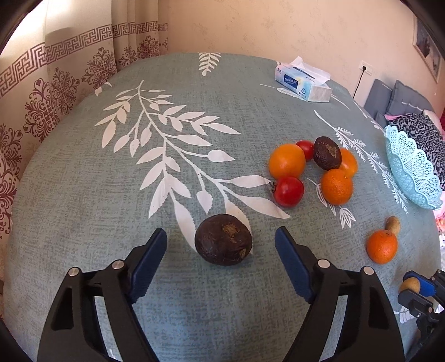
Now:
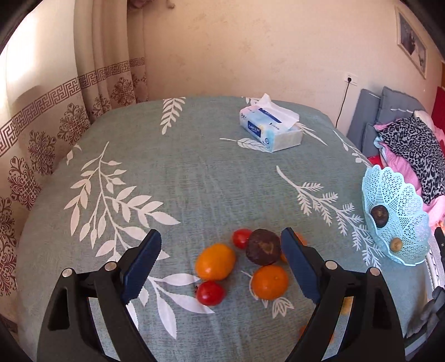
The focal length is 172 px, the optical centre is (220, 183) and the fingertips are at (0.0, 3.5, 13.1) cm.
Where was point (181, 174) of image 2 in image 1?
[233, 100]
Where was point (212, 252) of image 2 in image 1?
[286, 149]
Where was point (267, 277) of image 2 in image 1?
[337, 177]
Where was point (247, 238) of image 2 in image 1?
[311, 145]
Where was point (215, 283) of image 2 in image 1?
[294, 177]
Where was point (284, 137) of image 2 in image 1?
[318, 91]
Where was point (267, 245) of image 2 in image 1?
[331, 149]
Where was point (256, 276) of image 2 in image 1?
[325, 178]
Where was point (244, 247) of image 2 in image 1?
[308, 154]
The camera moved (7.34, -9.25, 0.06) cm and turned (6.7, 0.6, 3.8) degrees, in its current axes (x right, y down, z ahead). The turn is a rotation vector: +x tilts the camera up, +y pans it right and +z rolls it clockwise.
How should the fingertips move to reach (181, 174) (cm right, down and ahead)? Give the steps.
In image 1: (233, 100)
Lens distortion: too large to triangulate
Estimated depth ≈ 27.8 cm
Right of the camera ≈ -6.5 cm
Down from the camera ≈ -1.6 cm
Offset = (right, down, depth) − fingertips = (-6.5, -1.6, 27.8) − (0.0, 3.5, 13.1) = (-6.5, -5.1, 14.7) cm
Between the fingers? no
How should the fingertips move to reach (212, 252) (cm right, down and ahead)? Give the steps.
In image 1: (286, 149)
Lens distortion: too large to triangulate
Estimated depth ≈ 16.5 cm
Right of the camera ≈ -0.8 cm
Down from the camera ≈ 7.0 cm
Offset = (right, down, depth) − fingertips = (-0.8, 7.0, 16.5) − (0.0, 3.5, 13.1) = (-0.8, 3.5, 3.4) cm
Between the fingers? no
